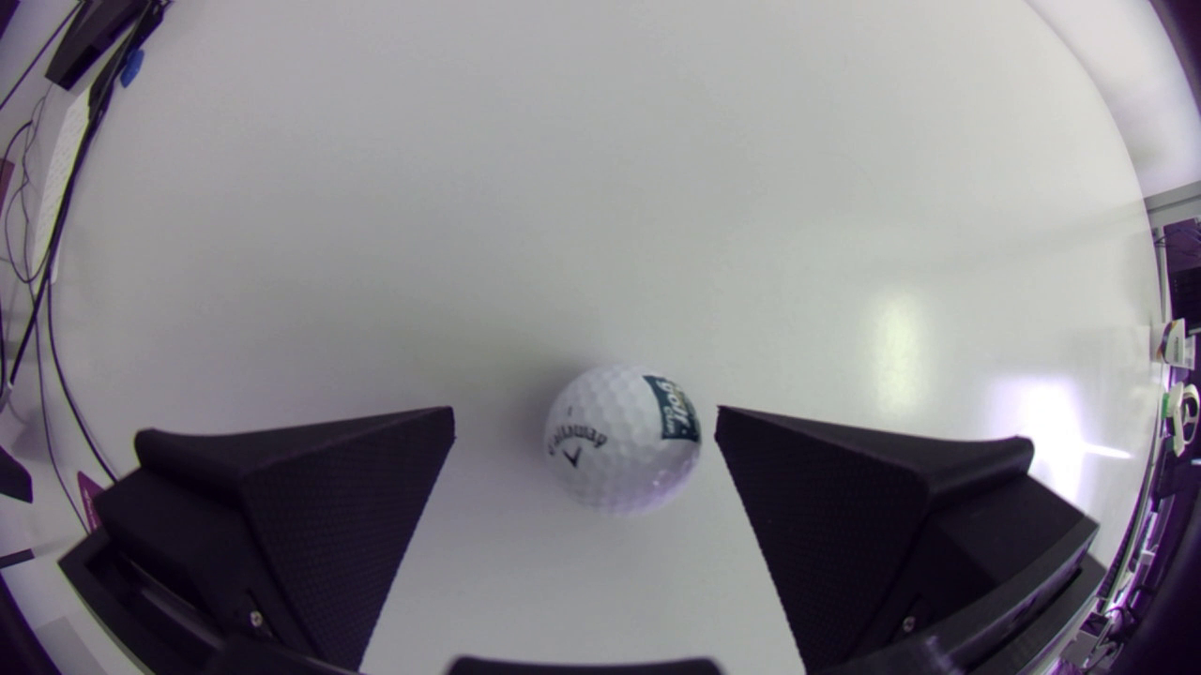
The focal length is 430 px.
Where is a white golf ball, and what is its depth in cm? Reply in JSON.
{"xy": [623, 427], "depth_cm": 9.6}
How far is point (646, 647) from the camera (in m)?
0.13
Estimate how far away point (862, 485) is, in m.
0.05
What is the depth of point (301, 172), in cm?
14.1
